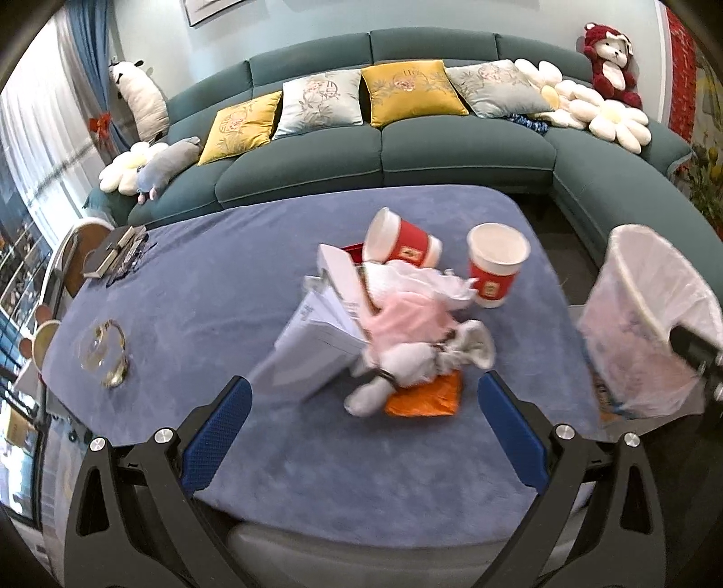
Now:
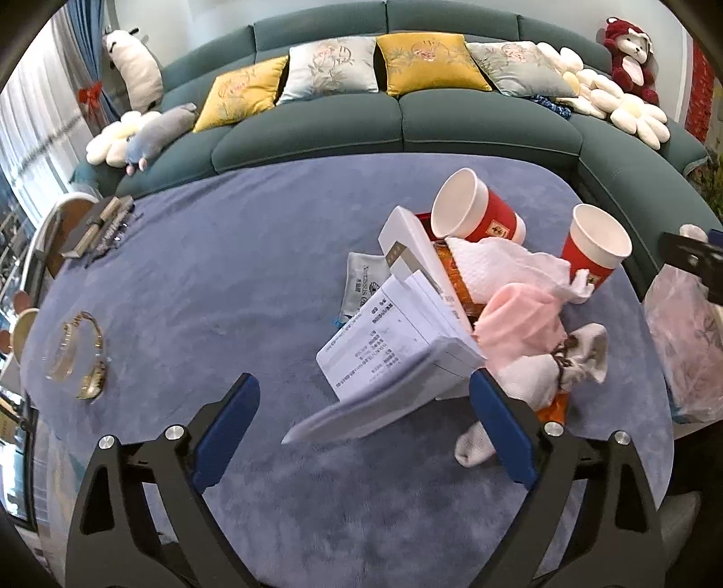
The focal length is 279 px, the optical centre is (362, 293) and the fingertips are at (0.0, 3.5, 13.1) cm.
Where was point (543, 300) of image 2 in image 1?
[421, 303]
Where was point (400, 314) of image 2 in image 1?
[316, 314]
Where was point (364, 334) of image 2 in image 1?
[296, 328]
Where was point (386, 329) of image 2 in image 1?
[309, 324]
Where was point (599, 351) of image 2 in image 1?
[483, 343]
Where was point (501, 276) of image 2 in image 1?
[395, 287]
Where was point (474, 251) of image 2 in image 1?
[378, 271]
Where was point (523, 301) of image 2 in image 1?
[403, 304]
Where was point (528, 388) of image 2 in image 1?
[400, 365]
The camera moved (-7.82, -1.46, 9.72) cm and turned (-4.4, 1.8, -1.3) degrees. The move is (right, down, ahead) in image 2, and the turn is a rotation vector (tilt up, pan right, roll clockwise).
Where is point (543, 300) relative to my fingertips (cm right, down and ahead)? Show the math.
In image 1: (421, 303)
Lens distortion: too large to triangulate
Depth ≈ 16.7 cm
Right of the camera ≈ 12.8 cm
Down from the camera ≈ 0.5 cm
Offset = (right, down, depth) - fingertips = (12.8, 0.5, 16.7) - (0.0, 3.5, 13.1) = (12.8, -3.0, 3.6) cm
Between the fingers? no
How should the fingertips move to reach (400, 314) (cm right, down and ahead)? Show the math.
In image 1: (316, 314)
Lens distortion: small
Without the rotation = (316, 314) rotated by (4.4, -1.8, 1.3) degrees = (307, 291)
Parallax in x = 307 - 400 = -93 px
Pixels from centre = 307 - 362 = -55 px
Depth = (focal length · move right - pixels from centre · move ahead) / parallax = (279 · (-7.82) - (-55) · 9.72) / (-93) = (-2181.78 - (-534.6)) / (-93) = -1647.18 / (-93) = 17.7 cm
Right of the camera = (x - centre x) · depth / focal length = (400 - 362) · 17.7 / 279 = 2.4 cm
Down from the camera = (y - centre y) · depth / focal length = (314 - 293) · 17.7 / 279 = 1.3 cm
Offset = (right, down, depth) - fingertips = (2.4, 1.3, 17.7) - (0.0, 3.5, 13.1) = (2.4, -2.2, 4.6) cm
Between the fingers? no
